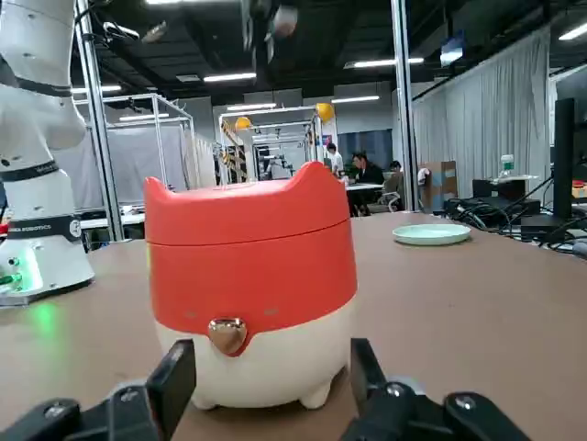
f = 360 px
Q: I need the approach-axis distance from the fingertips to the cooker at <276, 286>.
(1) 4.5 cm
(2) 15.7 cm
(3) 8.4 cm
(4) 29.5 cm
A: 3
